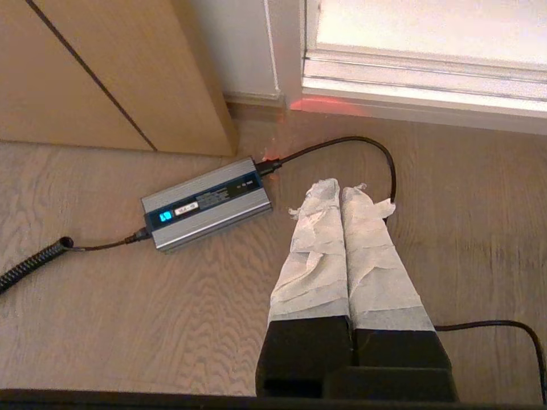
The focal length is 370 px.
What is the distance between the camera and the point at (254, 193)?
71.9 cm
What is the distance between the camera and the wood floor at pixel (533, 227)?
71.3 cm
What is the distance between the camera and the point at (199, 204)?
71.8 cm
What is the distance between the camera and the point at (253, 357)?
68.5 cm
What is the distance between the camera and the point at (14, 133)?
78.6 cm
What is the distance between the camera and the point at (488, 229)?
71.9 cm
